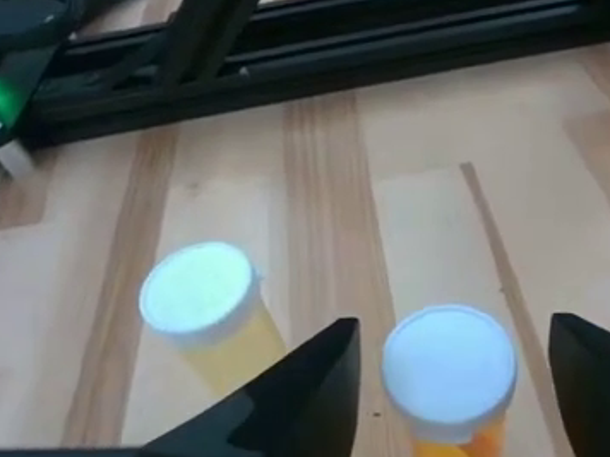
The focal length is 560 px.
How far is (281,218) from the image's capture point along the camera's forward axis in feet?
0.768

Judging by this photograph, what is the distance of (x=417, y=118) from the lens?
0.261 metres

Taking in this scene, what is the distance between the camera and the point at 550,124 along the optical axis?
0.775 feet

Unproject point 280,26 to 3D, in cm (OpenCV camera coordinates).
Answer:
(-1.3, -11.4, 32.3)

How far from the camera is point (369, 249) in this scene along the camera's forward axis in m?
0.211

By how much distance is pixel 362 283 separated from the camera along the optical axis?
0.200 metres

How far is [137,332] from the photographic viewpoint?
21.0 centimetres

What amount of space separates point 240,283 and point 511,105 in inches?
7.07

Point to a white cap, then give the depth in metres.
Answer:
(446, 384), 0.102 metres

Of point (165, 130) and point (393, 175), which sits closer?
point (393, 175)

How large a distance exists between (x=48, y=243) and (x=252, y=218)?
8.9 cm

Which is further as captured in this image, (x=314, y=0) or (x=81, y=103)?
(x=314, y=0)

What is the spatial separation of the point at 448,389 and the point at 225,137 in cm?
20.9

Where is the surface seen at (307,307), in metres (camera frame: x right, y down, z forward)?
(0.002, 0.028, 0.199)

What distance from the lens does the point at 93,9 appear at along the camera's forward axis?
1.327 feet

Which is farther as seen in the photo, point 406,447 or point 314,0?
point 314,0

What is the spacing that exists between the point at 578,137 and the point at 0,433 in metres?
0.242

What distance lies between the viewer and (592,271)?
178 mm
